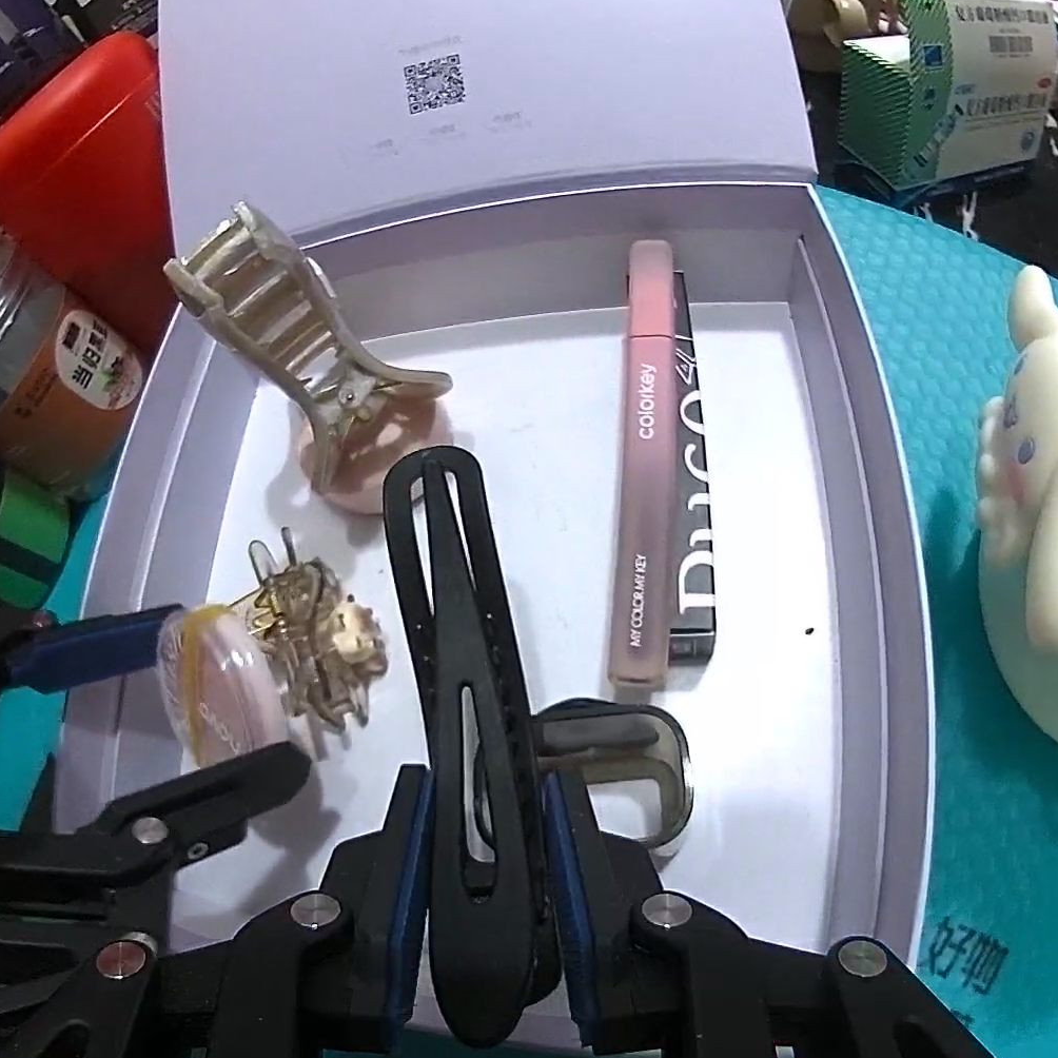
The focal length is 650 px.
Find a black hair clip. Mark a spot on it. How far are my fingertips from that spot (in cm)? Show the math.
Where the fingertips would meet: pixel (496, 791), depth ≈ 12.9 cm
Black hair clip: pixel (494, 961), depth ≈ 10.1 cm
Forward = object depth - fingertip depth = 10.1 - 12.9 = -2.8 cm
Right of the fingertips ≈ 0.0 cm
Down from the fingertips ≈ 2.4 cm
Total distance = sqrt(forward^2 + right^2 + down^2) = sqrt((-2.8)^2 + 0.0^2 + 2.4^2) = 3.7 cm
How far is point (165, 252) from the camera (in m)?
0.216
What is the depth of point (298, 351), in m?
0.146
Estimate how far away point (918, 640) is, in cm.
10.9
